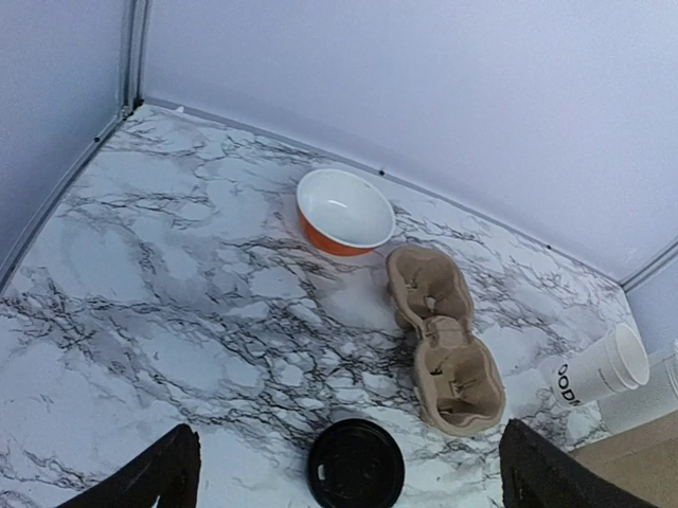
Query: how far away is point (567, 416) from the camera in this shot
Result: approximately 40.8cm
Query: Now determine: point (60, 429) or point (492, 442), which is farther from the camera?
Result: point (492, 442)
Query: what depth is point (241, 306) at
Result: approximately 33.2cm
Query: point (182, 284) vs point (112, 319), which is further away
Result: point (182, 284)
